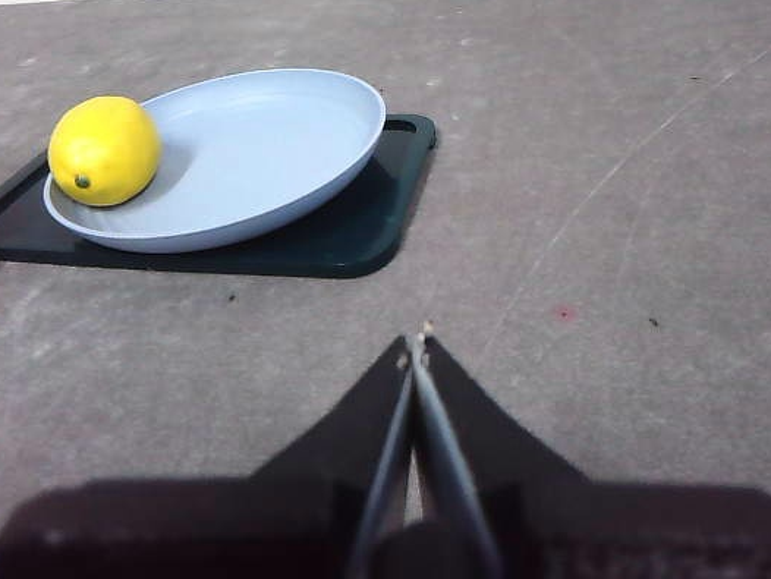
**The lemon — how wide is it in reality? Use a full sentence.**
The width of the lemon is 6.2 cm.

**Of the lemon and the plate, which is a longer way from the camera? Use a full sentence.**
Of the lemon and the plate, the one with the larger depth is the plate.

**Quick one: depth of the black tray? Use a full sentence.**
Relative to the camera, the black tray sits at a depth of 34.7 cm.

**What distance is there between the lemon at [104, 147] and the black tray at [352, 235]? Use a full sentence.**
The real-world distance between the lemon at [104, 147] and the black tray at [352, 235] is approximately 14.4 cm.

